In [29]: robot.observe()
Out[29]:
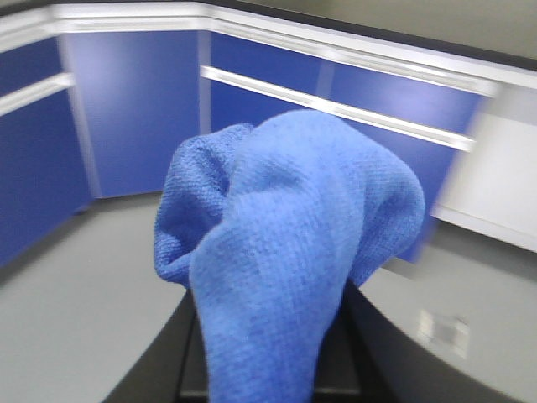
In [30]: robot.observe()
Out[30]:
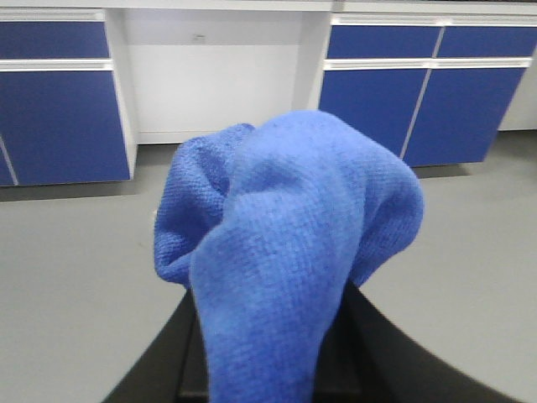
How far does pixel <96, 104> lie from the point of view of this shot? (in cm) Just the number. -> 139.5
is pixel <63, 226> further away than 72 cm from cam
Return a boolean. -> true
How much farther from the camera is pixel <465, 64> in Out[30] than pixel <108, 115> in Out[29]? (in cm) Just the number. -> 29.7
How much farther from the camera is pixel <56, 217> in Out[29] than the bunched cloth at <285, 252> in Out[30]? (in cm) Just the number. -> 116.1
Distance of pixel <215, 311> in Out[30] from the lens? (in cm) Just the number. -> 8.0
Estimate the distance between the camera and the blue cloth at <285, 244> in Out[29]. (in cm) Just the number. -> 7.9
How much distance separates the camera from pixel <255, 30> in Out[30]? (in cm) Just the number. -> 167.8
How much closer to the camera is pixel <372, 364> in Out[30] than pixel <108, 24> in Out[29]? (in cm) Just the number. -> 103.2
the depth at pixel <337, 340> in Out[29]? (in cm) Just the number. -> 8.7
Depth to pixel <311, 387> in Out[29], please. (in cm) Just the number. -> 7.8
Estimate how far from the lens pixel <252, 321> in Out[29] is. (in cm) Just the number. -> 7.6
